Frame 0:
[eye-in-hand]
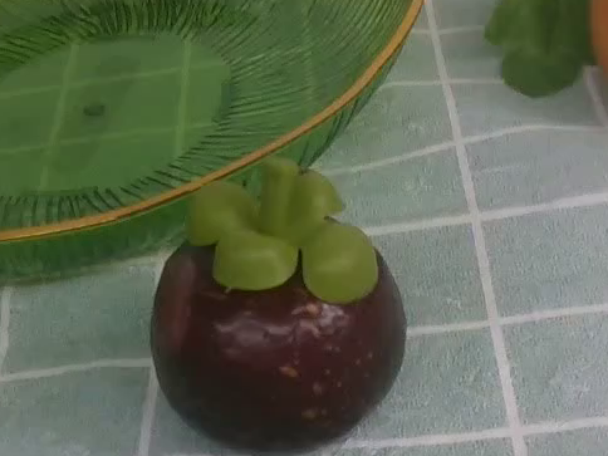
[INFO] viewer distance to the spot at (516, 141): 37 cm
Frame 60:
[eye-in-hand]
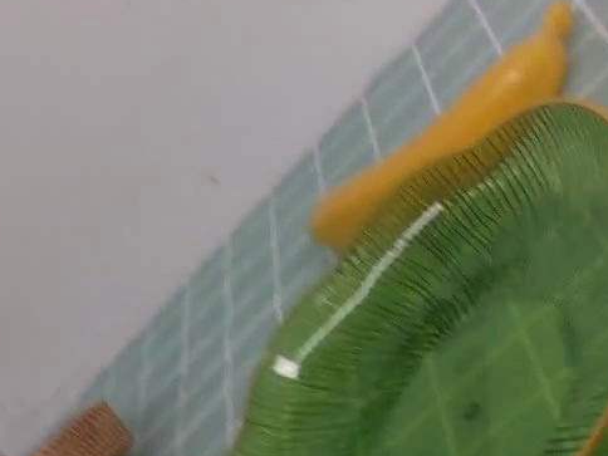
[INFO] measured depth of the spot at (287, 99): 81 cm
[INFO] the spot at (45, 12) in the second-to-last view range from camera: 49 cm
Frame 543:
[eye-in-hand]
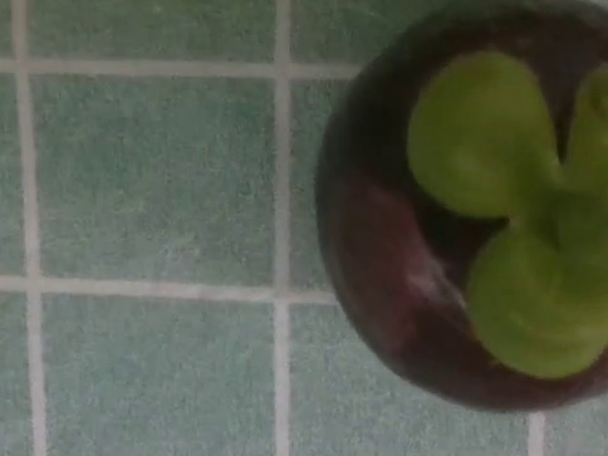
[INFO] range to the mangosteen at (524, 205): 15 cm
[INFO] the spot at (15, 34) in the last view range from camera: 21 cm
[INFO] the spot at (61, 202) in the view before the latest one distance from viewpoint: 83 cm
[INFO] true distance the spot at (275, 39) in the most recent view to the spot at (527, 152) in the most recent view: 7 cm
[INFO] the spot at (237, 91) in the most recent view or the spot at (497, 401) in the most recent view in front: The spot at (497, 401) in the most recent view
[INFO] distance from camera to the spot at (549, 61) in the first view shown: 39 cm
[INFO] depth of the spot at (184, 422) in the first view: 30 cm
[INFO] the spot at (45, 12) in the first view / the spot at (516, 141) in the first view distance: 22 cm
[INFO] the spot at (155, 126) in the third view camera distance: 21 cm
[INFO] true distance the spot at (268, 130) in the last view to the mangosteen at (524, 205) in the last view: 7 cm
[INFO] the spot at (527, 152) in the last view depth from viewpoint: 15 cm
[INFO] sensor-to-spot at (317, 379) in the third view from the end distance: 26 cm
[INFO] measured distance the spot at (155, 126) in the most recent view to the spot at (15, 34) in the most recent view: 3 cm
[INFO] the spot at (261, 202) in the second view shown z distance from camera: 81 cm
